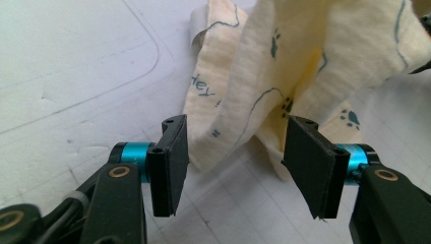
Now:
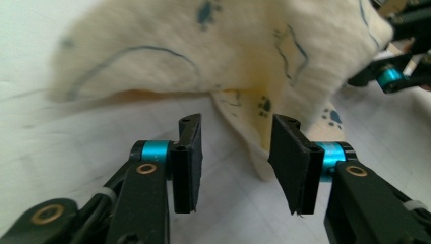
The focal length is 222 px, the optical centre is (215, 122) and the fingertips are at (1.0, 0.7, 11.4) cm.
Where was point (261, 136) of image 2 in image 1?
[280, 138]
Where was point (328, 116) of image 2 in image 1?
[347, 117]
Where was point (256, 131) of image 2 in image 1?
[274, 134]
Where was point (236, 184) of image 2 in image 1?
[259, 185]
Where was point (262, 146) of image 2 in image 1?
[280, 149]
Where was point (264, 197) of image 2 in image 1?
[286, 197]
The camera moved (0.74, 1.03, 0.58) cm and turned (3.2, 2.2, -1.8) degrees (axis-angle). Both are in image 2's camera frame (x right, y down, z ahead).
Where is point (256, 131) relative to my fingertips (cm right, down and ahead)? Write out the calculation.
Match in image 1: (274, 134)
Lens distortion: small
Corrected for the turn = (274, 134) rotated by (-3.2, -2.2, 1.8) degrees = (265, 148)
Disparity in y = 148 - 131 = 17 px
Pixels from centre = 148 - 122 = 26 px
Depth = (focal length * move down - pixels from centre * move ahead) / disparity = (222 * 1.03 - 26 * 0.58) / 17 = (228.66 - 15.08) / 17 = 213.58 / 17 = 12.6 cm
Right of the camera = (x - centre x) * depth / focal length = (256 - 215) * 12.6 / 222 = 2.3 cm
Down from the camera = (y - centre y) * depth / focal length = (131 - 122) * 12.6 / 222 = 0.5 cm
Offset = (right, down, depth) - fingertips = (2.3, 0.5, 12.6) - (1.0, 0.7, 11.4) = (1.3, -0.2, 1.2) cm
Is that point where the fingertips would close? maybe
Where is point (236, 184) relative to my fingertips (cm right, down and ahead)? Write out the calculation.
Match in image 1: (259, 185)
Lens distortion: small
Corrected for the turn = (259, 185) rotated by (-3.2, -2.2, 1.8) degrees = (249, 199)
Disparity in y = 199 - 184 = 15 px
Pixels from centre = 199 - 122 = 77 px
Depth = (focal length * move down - pixels from centre * move ahead) / disparity = (222 * 1.03 - 77 * 0.58) / 15 = (228.66 - 44.66) / 15 = 184 / 15 = 12.3 cm
Right of the camera = (x - centre x) * depth / focal length = (236 - 215) * 12.3 / 222 = 1.2 cm
Down from the camera = (y - centre y) * depth / focal length = (184 - 122) * 12.3 / 222 = 3.4 cm
Offset = (right, down, depth) - fingertips = (1.2, 3.4, 12.3) - (1.0, 0.7, 11.4) = (0.2, 2.7, 0.9) cm
Is that point where the fingertips would close? no
